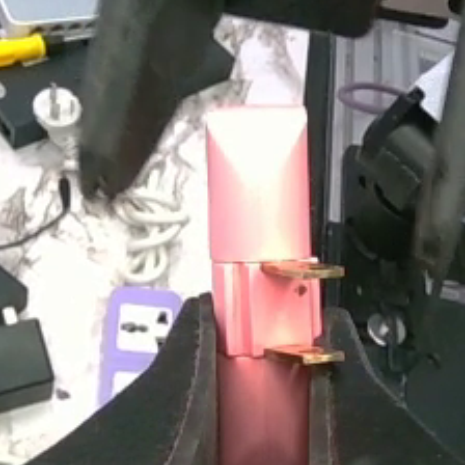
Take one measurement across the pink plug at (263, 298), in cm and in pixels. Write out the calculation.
Physical span ≈ 1.7 cm
Edges: (215, 301), (321, 296)
Apparent span = √((321 − 215)² + (301 − 296)²) = 106 px
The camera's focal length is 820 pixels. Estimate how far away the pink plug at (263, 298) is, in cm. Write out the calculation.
Distance from the camera = focal length × physical span / apparent span = 820 × 1.7 / 106 = 13.2 cm
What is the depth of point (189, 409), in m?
0.10
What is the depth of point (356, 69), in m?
0.81
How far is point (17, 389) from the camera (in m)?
0.48
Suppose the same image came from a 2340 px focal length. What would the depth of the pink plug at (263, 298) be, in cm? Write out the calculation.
Distance from the camera = focal length × physical span / apparent span = 2340 × 1.7 / 106 = 37.5 cm
